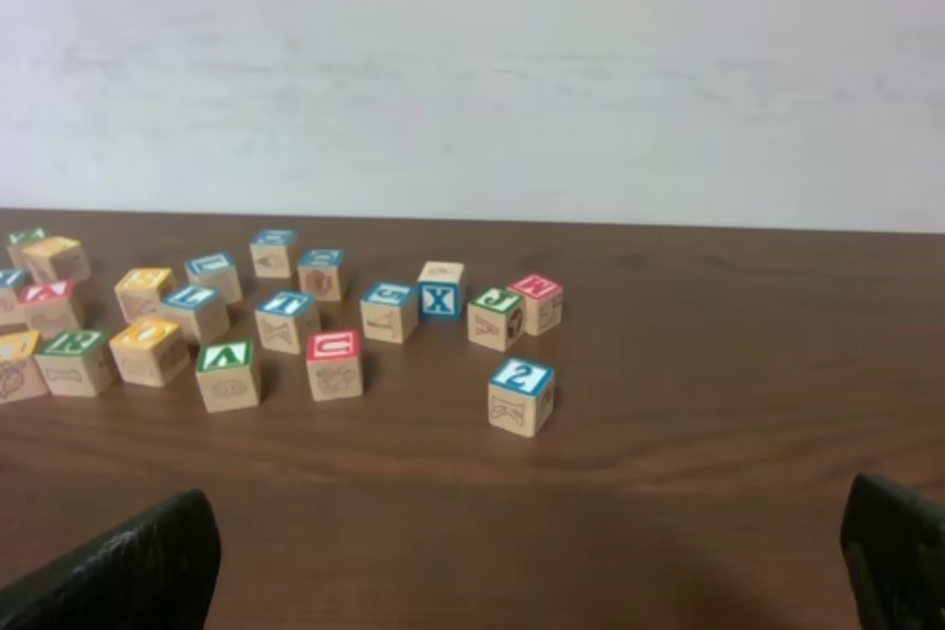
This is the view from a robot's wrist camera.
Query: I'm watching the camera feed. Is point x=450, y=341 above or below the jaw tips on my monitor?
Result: In the camera image, point x=450, y=341 is above the jaw tips.
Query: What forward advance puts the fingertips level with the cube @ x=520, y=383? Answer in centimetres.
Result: 22.6 centimetres in the pointing direction.
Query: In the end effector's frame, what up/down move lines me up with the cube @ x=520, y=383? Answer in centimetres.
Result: Shift 10.7 centimetres down.
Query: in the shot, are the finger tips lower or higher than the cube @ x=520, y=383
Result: The finger tips are lower in the shot.
